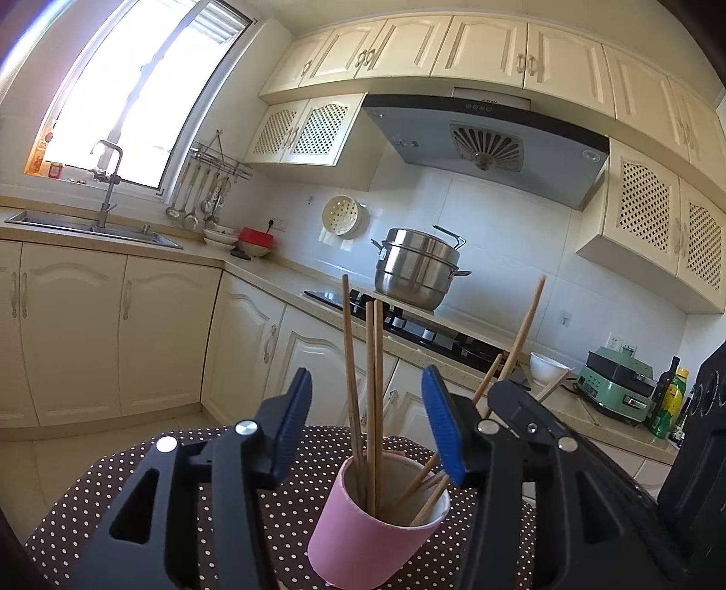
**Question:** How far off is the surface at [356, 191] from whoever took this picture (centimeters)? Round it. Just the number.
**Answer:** 145

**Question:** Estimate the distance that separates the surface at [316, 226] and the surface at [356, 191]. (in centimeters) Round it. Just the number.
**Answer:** 31

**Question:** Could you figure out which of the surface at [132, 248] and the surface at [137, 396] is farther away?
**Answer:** surface at [137, 396]

